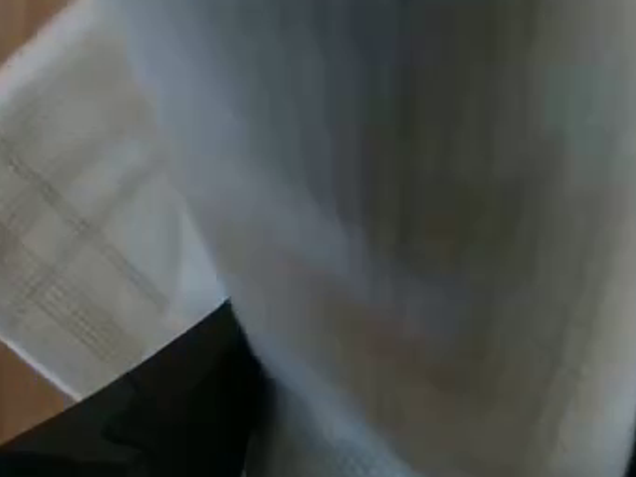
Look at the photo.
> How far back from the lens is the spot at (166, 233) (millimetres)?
142 mm
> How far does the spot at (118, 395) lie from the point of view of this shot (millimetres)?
70 mm
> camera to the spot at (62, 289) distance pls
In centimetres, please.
13.1 cm
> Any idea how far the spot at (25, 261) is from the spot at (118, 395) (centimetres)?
6.8 cm
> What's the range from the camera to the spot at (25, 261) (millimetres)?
126 mm
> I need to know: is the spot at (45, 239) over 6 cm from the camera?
yes
